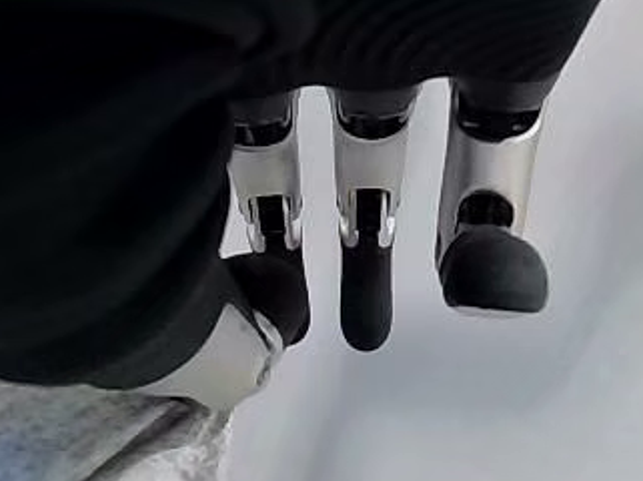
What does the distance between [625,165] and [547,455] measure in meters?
0.152

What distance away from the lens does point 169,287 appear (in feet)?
0.254

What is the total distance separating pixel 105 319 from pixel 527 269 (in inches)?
3.08

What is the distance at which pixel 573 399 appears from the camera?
311mm

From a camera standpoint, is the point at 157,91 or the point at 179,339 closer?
the point at 157,91

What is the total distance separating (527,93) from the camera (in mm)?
106

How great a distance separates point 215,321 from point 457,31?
52mm

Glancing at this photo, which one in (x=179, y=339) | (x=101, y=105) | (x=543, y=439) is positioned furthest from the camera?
(x=543, y=439)

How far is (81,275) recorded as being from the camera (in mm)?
67

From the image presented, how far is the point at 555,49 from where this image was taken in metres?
0.090

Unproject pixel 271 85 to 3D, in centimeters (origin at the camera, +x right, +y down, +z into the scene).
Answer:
(-0.7, -2.1, 8.9)

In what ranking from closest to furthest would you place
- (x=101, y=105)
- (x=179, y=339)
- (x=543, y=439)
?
(x=101, y=105), (x=179, y=339), (x=543, y=439)

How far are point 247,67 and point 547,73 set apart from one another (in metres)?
0.051

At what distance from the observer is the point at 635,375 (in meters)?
0.303

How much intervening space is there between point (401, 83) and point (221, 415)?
0.083m

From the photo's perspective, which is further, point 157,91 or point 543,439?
point 543,439

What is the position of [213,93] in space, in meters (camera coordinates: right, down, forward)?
(-0.011, -0.015, 0.066)

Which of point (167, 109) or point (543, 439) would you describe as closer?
point (167, 109)

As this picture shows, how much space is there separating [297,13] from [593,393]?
29.3 cm

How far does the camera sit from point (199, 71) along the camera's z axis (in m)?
0.062

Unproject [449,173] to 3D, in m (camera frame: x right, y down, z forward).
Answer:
(0.029, -0.015, 0.143)

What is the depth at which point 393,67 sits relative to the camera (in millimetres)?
90

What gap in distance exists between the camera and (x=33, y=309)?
0.220 feet
